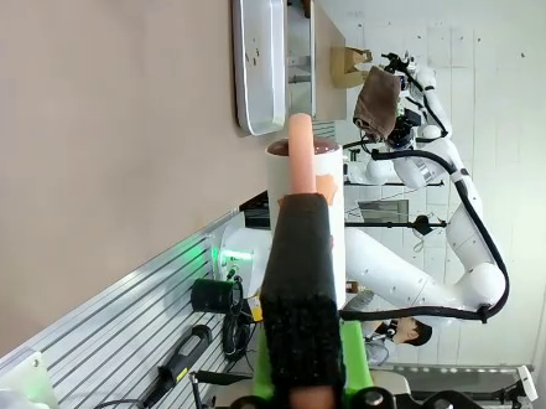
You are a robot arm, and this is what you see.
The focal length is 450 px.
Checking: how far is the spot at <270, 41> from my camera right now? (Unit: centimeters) 107.0
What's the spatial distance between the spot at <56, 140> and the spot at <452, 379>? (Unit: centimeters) 439.6
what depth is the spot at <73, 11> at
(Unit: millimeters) 411
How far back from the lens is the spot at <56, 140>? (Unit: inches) 16.0
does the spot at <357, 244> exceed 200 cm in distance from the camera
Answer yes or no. No
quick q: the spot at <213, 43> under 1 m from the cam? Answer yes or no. Yes
